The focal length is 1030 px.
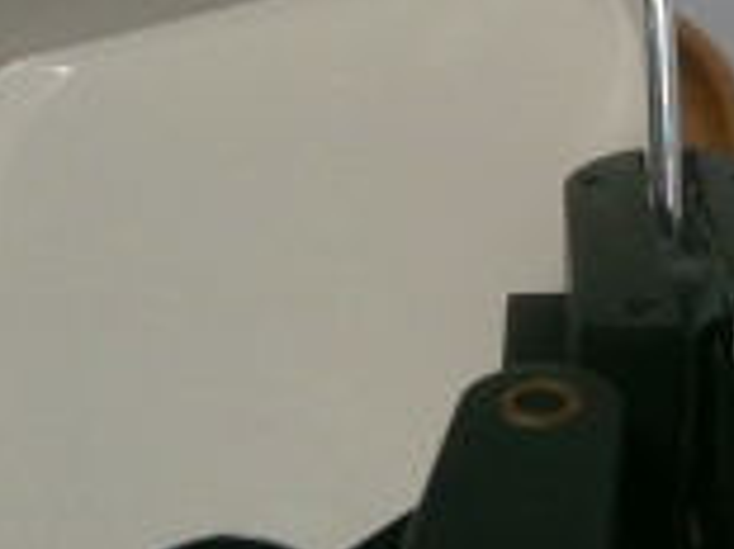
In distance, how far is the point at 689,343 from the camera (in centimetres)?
7.7

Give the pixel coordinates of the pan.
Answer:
[215, 300]

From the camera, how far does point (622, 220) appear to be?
0.299 ft

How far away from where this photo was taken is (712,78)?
154mm

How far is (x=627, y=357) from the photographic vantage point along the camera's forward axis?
76mm
